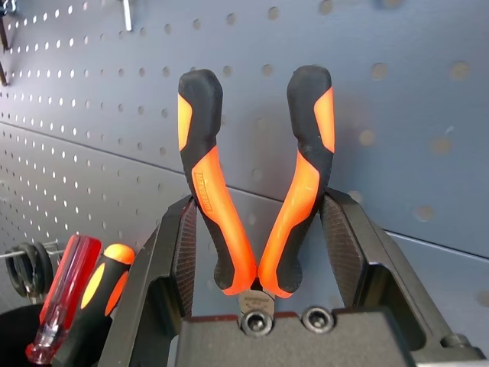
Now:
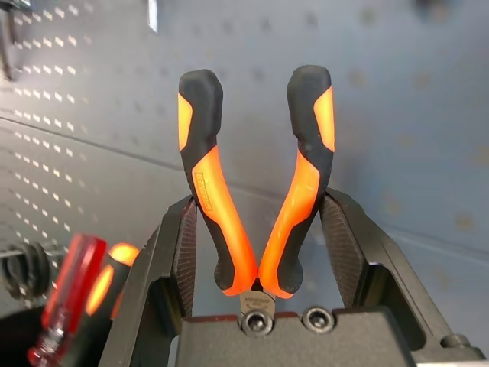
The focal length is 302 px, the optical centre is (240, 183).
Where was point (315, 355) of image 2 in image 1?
on the gripper
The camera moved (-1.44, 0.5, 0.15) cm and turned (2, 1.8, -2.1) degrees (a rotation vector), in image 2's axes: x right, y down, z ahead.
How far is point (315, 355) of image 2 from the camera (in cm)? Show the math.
Match in image 1: it moves with the camera, so can't triangulate
Estimated depth ~ 6.2 cm
